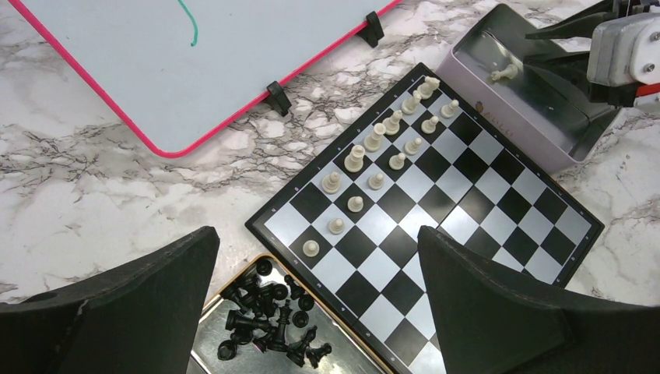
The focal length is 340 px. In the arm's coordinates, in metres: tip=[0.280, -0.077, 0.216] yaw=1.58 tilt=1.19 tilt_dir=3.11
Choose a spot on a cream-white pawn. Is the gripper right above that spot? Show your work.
Cream-white pawn: pixel (450, 107)
Where the gripper would land: (302, 270)
Error right in the image ~ 0.160 m
Error up in the image ~ 0.179 m
Image right, in the arm's axes = (cos(yaw), sin(yaw)) = (cos(1.58), sin(1.58)) = (-0.009, 1.000)
Image up, in the arm's axes = (-sin(yaw), cos(yaw)) = (-1.000, -0.009)
Move = error right * image right + error up * image up = 0.160 * (-0.009, 1.000) + 0.179 * (-1.000, -0.009) = (-0.180, 0.158) m
New position = tip + move = (0.280, -0.077) + (-0.180, 0.158) = (0.100, 0.081) m
Distance to move = sqrt((-0.180)**2 + 0.158**2) = 0.240 m
Lined up (within 0.02 m)? 0.240 >= 0.02, so no
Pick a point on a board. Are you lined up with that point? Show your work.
Board: pixel (468, 188)
Where the gripper would land: (302, 270)
Error right in the image ~ 0.180 m
Error up in the image ~ 0.088 m
Image right, in the arm's axes = (cos(yaw), sin(yaw)) = (cos(1.58), sin(1.58)) = (-0.009, 1.000)
Image up, in the arm's axes = (-sin(yaw), cos(yaw)) = (-1.000, -0.009)
Move = error right * image right + error up * image up = 0.180 * (-0.009, 1.000) + 0.088 * (-1.000, -0.009) = (-0.090, 0.179) m
New position = tip + move = (0.280, -0.077) + (-0.090, 0.179) = (0.190, 0.102) m
Distance to move = sqrt((-0.090)**2 + 0.179**2) = 0.200 m
Lined up (within 0.02 m)? 0.200 >= 0.02, so no
